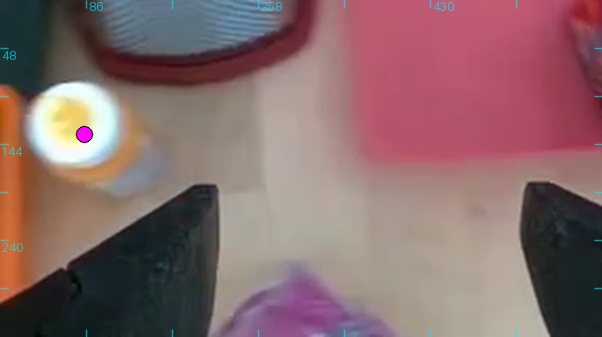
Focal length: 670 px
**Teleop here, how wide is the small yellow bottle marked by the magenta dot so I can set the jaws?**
3.5 cm

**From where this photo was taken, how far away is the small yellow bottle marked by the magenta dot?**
22.1 cm

